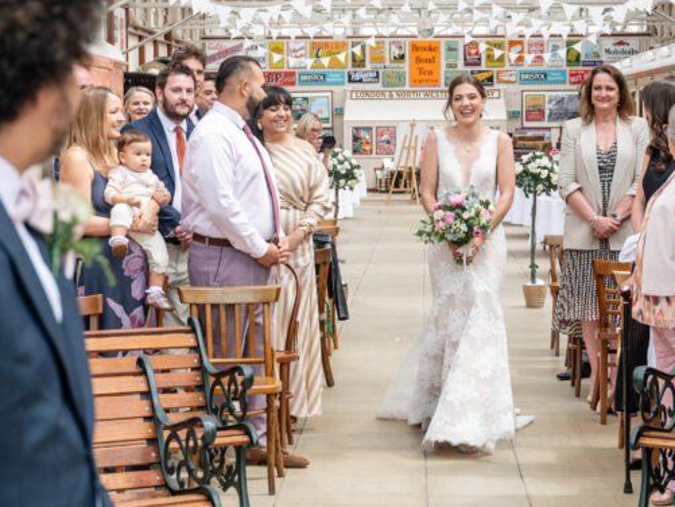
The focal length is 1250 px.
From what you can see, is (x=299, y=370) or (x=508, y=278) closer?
(x=299, y=370)

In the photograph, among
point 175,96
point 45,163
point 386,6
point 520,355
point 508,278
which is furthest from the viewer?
point 386,6

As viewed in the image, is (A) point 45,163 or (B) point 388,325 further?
(B) point 388,325

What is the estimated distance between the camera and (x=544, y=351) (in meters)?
9.26

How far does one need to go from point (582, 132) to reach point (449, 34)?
3329 centimetres

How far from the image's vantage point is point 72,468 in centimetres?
152

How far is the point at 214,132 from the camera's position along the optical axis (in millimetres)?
5778

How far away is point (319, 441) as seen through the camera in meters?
6.53

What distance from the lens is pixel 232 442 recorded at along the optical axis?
4540mm

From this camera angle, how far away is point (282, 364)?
6.19 meters

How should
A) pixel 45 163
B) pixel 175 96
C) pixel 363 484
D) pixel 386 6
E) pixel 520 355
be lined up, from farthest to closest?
pixel 386 6
pixel 520 355
pixel 175 96
pixel 363 484
pixel 45 163

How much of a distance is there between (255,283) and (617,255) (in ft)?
7.04

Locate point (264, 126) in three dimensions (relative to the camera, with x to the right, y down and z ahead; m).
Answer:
(-0.37, -0.65, 6.40)

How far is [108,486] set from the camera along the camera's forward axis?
3.89m

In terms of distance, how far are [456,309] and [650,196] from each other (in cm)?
112

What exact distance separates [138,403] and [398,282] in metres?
9.45

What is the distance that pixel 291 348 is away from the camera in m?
6.21

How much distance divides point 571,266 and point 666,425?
8.39 feet

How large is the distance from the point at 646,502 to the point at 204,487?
1.68m

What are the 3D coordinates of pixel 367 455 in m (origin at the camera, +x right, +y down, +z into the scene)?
(0.15, 1.00, 6.24)

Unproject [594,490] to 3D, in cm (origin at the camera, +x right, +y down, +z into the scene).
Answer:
(115, 105, 560)

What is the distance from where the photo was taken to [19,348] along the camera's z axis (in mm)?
1435
